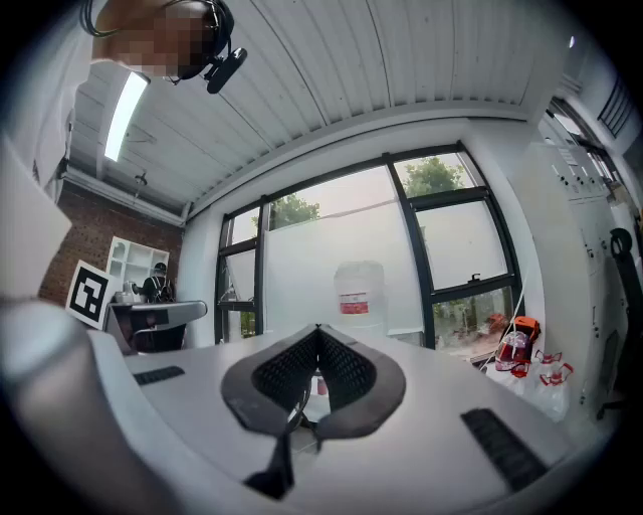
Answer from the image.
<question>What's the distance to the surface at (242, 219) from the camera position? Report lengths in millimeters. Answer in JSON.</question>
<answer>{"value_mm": 2191}</answer>
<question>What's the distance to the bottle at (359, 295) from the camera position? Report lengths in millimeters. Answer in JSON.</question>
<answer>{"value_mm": 689}</answer>
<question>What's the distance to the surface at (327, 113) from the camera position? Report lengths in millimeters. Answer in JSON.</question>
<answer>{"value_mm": 1194}</answer>
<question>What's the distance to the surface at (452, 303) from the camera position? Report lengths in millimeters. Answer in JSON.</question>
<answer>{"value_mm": 1007}</answer>
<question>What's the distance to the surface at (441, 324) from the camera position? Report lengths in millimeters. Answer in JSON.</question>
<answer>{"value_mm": 1015}</answer>
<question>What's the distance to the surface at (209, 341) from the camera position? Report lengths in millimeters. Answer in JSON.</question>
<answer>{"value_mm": 1696}</answer>
